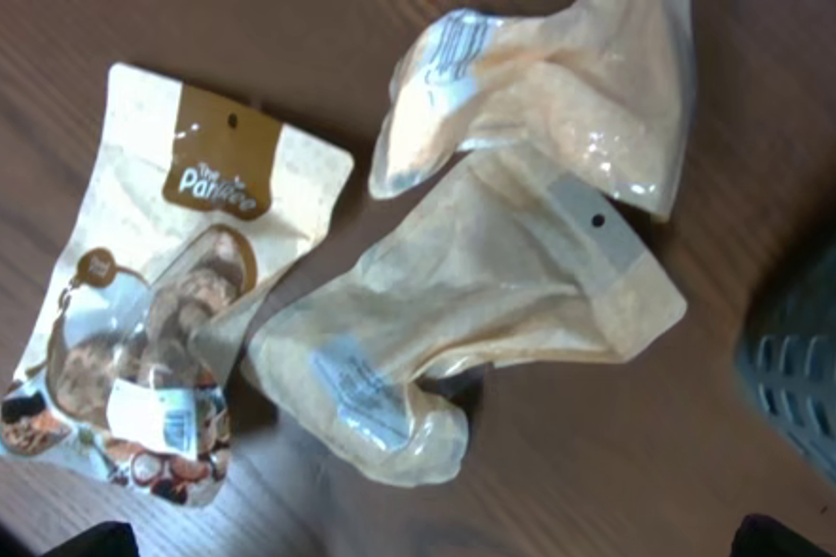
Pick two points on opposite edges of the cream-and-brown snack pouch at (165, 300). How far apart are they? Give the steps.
Physical size ≈ 22.3 cm
Edges: (102, 481), (236, 102)
Size in pixels = √((236 − 102)² + (481 − 102)²) = 402 px
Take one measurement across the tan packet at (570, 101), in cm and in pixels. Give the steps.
Physical size ≈ 15.7 cm
Edges: (391, 89), (688, 109)
Size in pixels = √((688 − 391)² + (109 − 89)²) = 298 px
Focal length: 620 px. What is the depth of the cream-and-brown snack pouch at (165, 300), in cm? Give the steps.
Distance = focal length × physical size / size in pixels = 620 × 22.3 / 402 = 34.4 cm
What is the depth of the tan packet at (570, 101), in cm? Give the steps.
Distance = focal length × physical size / size in pixels = 620 × 15.7 / 298 = 32.7 cm
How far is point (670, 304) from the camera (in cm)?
30.1
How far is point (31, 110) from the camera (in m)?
0.354
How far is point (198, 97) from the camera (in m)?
0.340
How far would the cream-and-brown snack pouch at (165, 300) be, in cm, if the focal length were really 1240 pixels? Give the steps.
Distance = focal length × physical size / size in pixels = 1240 × 22.3 / 402 = 68.8 cm
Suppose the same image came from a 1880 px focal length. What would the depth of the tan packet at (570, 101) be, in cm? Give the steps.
Distance = focal length × physical size / size in pixels = 1880 × 15.7 / 298 = 99.0 cm
